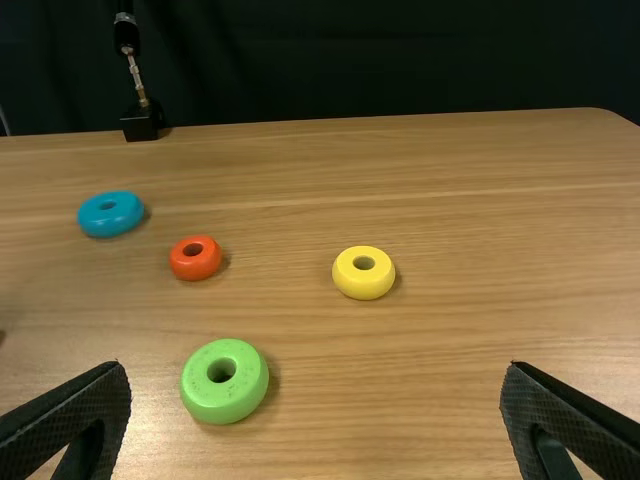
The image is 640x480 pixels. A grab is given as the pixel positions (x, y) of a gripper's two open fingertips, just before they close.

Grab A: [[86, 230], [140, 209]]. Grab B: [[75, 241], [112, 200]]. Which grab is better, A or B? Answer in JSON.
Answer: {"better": "B", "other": "too_narrow"}

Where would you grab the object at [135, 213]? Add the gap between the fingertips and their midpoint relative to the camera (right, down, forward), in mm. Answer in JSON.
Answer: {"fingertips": [[70, 234], [154, 206]], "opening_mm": 82, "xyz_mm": [-203, -23, 393]}

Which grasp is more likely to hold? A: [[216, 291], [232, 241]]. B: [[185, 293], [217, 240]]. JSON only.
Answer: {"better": "B", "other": "slips"}

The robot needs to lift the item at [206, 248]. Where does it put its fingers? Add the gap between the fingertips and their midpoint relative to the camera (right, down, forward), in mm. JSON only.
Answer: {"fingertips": [[159, 275], [234, 253]], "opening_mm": 65, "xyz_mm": [-99, 19, 334]}

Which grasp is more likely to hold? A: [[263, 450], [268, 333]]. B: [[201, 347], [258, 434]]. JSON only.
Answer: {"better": "B", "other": "slips"}

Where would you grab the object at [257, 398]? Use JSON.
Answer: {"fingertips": [[167, 413], [283, 364]]}

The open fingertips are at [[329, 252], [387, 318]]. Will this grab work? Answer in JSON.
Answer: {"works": true}

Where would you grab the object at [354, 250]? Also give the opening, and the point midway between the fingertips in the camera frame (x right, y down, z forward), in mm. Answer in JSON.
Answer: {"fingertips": [[319, 276], [406, 282]], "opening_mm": 69, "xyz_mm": [39, 30, 311]}

